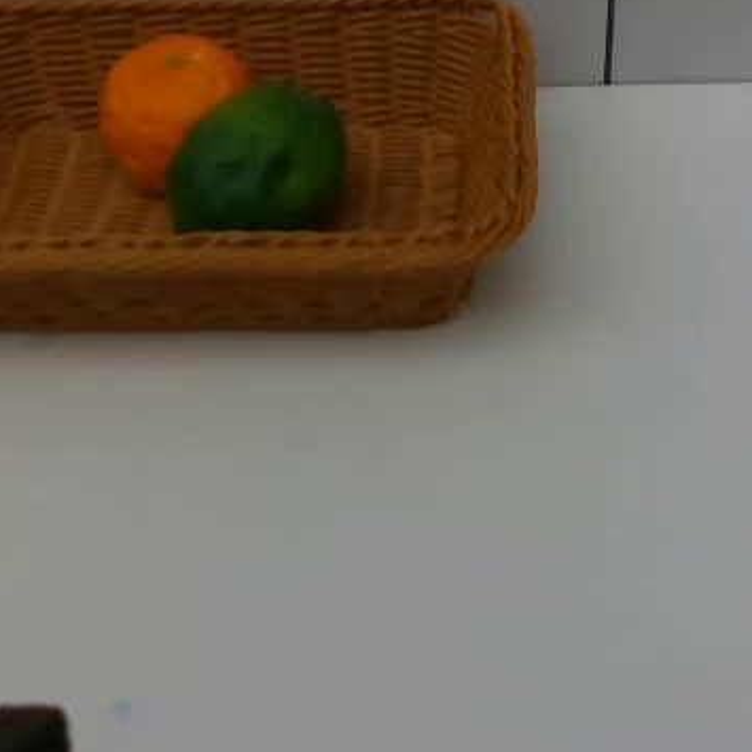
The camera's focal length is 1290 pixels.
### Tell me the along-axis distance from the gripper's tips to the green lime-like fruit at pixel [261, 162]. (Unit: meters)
0.427 m

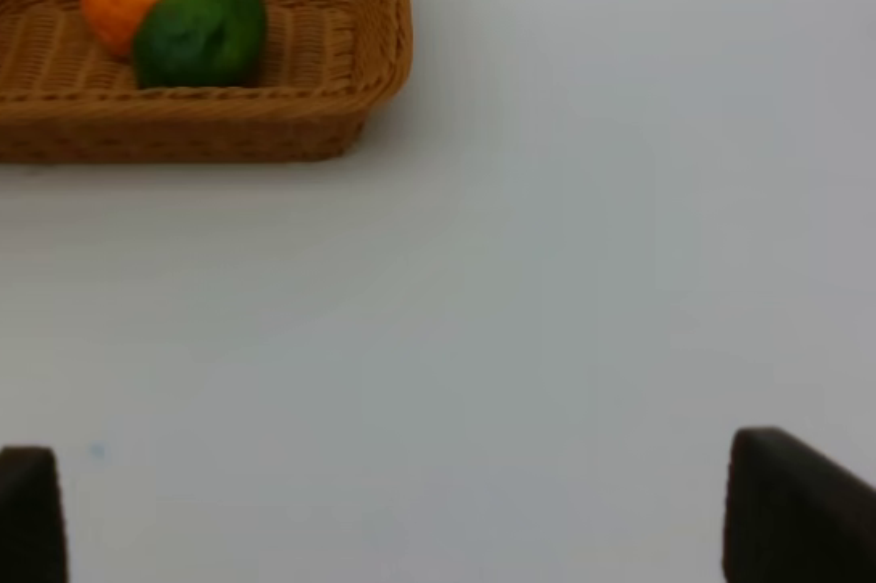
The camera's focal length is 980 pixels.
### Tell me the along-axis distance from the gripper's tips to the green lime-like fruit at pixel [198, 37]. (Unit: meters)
0.426 m

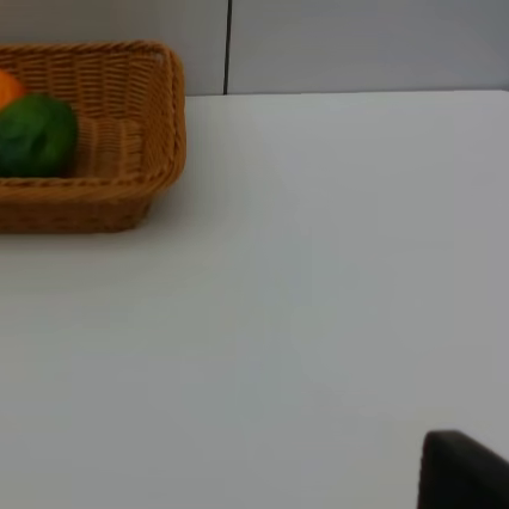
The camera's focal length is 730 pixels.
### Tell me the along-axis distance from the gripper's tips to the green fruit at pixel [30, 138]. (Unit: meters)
0.427 m

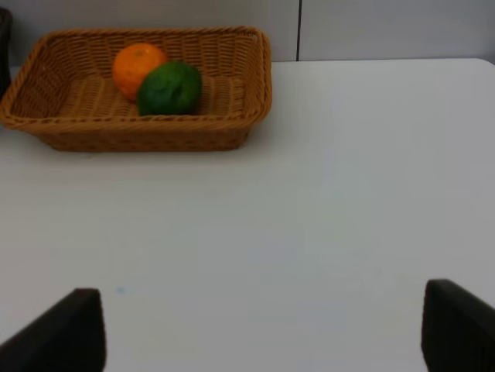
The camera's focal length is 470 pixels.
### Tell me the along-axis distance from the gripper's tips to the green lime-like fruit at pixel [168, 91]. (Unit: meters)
0.426 m

